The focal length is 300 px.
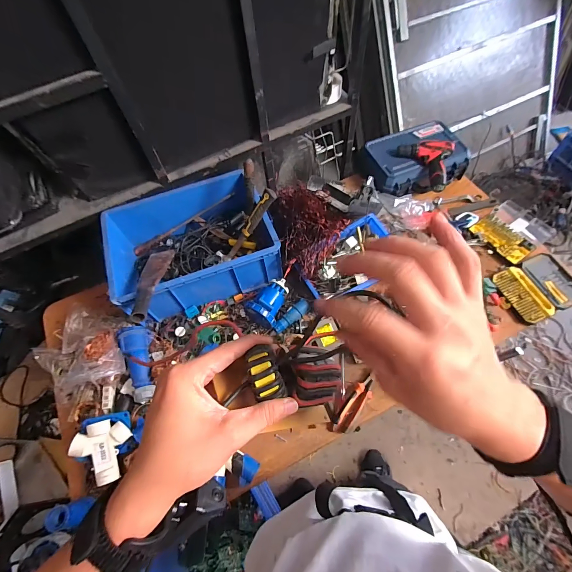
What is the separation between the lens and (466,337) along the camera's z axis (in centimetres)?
17.5

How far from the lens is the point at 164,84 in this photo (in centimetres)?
93.9

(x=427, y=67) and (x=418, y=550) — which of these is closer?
(x=418, y=550)

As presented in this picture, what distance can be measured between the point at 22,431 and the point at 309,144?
1.68 meters

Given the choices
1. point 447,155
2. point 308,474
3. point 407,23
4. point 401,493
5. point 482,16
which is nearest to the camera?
point 401,493

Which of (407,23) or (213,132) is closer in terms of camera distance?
(213,132)

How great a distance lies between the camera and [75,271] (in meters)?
1.72

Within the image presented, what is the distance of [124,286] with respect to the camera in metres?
0.89

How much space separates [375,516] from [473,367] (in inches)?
14.79

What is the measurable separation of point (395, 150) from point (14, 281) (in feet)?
5.99

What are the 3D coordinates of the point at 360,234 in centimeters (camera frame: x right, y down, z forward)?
(23.9, -15.9, 98.3)

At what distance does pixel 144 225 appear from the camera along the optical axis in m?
1.09

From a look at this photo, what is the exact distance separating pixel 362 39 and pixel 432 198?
0.55 m

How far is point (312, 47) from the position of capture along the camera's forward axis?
1002mm

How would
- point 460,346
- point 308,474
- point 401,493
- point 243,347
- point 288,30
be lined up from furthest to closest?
point 308,474 > point 288,30 > point 401,493 > point 243,347 > point 460,346

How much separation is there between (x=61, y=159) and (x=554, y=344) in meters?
2.36

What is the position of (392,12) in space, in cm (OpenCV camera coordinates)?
(52.8, -133.1, 161.3)

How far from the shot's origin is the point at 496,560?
116.6 centimetres

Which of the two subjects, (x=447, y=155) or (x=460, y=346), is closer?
(x=460, y=346)

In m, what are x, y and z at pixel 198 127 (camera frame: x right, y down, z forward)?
(-0.294, -0.528, 1.088)

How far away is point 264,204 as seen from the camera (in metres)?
0.90

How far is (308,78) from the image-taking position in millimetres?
1077

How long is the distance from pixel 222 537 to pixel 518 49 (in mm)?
3099
